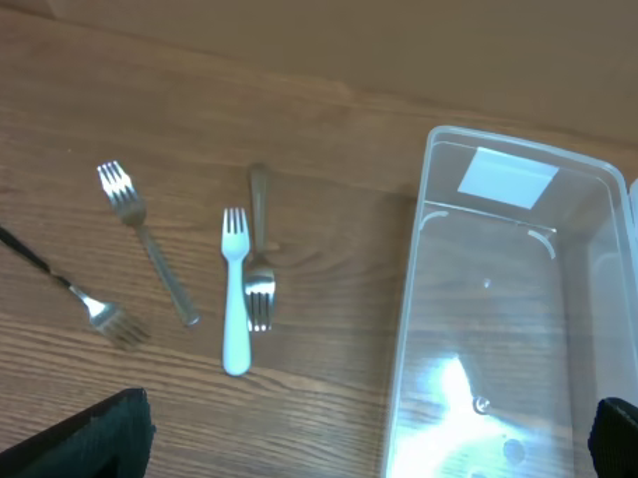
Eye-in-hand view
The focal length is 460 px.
For alignment with the pale utensil at pixel (258, 271), is a rightward move of the end effector required? Yes or no?

no

What lateral correction lines the TCP up with the metal fork at pixel (128, 204), in millimeters? No need to be exact.

left: 234 mm

Need the left-right offset of the white plastic fork at pixel (237, 239) wrt the fingertips. Report lengths in millimeters. No need to be exact.

left: 129 mm

how far till the fingertips are even with the pale utensil at pixel (258, 271)
Report lengths in millimeters. No need to be exact.

293 mm

Would moving the gripper 700 mm in its pointing direction leave it still before the metal fork at pixel (128, 204)? Yes or no?

no

Forward gap along the gripper's axis between gripper tips and the white plastic fork at pixel (237, 239), in millimeters? No need to be exact.

318 mm

